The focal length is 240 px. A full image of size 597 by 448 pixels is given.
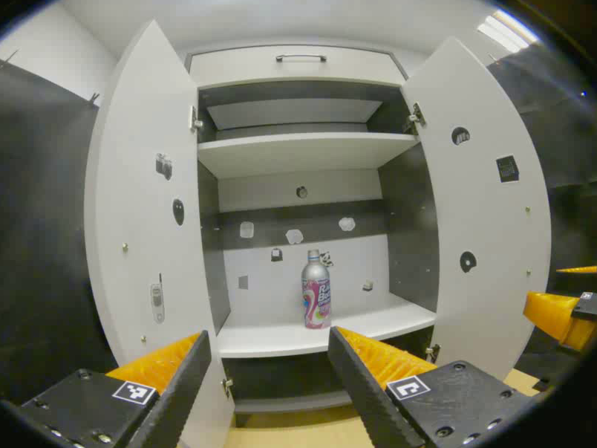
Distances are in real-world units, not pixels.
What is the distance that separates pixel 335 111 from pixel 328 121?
0.232 ft

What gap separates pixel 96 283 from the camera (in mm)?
119

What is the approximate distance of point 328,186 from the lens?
0.673 meters

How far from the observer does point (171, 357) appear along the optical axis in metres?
0.099

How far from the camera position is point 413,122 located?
17.18 inches

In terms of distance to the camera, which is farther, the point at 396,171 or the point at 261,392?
the point at 396,171

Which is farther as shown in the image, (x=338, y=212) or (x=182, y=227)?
(x=338, y=212)

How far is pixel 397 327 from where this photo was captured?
1.334ft

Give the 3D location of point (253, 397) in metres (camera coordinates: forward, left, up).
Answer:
(0.405, 0.088, -0.456)

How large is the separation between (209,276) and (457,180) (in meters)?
0.510

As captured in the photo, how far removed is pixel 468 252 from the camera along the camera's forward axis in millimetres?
330

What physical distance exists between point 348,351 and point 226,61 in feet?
1.936

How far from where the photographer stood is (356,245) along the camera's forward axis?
673mm

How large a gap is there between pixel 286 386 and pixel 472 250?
52.9cm

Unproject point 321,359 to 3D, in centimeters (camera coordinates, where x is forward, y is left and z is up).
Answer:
(58.8, -8.1, -44.8)

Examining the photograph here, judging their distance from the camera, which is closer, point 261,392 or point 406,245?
point 261,392

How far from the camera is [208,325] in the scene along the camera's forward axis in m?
0.337
